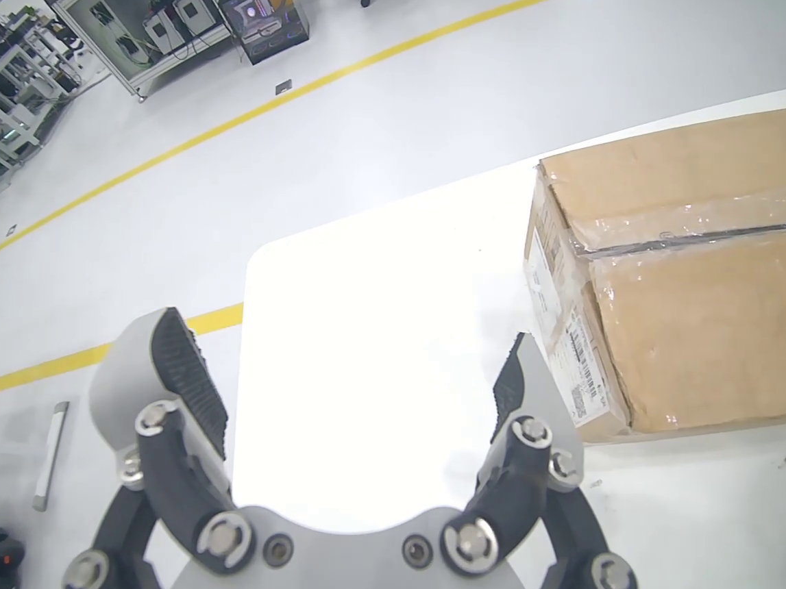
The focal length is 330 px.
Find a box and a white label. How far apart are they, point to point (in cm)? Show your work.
Box: pixel (662, 255), depth ≈ 22.1 cm
White label: pixel (573, 366), depth ≈ 27.9 cm
Gap across the image ≈ 9.0 cm
Depth gap = 27.9 − 22.1 = 5.8 cm
Total distance = √(gap across the image² + depth gap²) = √(9.0² + 5.8²) = 10.7 cm
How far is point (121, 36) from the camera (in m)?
2.39
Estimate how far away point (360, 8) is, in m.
2.16
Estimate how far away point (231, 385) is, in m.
1.24
